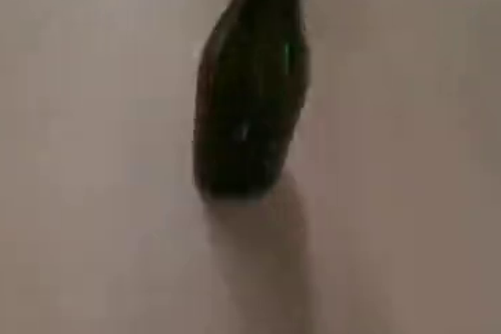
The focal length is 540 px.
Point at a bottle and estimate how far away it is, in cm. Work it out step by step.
Position in the image: (253, 62)
Edges: (206, 44), (307, 51)
Size in pixels = sqrt((307 - 206)^2 + (51 - 44)^2) = 101 px
Physical size ≈ 7.4 cm
Depth = focal length * physical size / size in pixels = 540 * 7.4 / 101 = 39.6 cm
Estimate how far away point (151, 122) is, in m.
0.53
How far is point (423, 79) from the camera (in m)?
0.58
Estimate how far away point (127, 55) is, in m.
0.56
